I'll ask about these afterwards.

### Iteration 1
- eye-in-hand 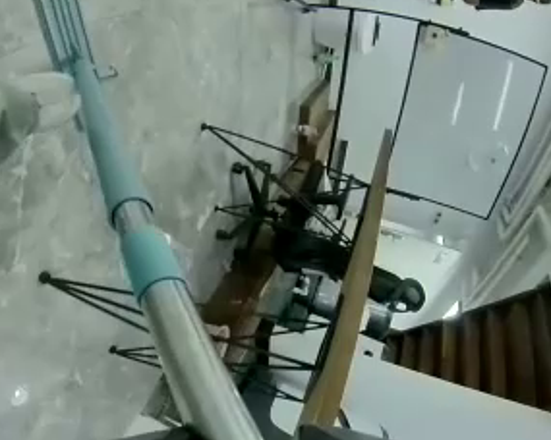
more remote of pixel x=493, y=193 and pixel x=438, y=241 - pixel x=438, y=241
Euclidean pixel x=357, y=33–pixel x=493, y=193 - 1.71 metres

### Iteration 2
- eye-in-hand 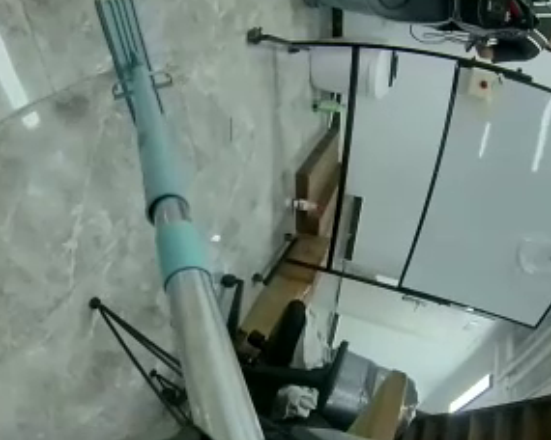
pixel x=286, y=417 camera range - 0.91 metres
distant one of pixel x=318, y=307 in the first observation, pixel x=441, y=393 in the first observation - pixel x=318, y=307 in the first observation
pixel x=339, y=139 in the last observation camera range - 2.84 metres
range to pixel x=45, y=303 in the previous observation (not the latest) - 0.62 metres
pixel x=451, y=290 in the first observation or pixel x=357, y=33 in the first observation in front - pixel x=357, y=33 in the first observation
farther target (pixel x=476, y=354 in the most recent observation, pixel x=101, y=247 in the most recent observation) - pixel x=476, y=354 in the most recent observation
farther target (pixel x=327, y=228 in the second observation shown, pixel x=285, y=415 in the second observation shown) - pixel x=327, y=228 in the second observation shown
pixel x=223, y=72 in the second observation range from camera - 1.08 metres
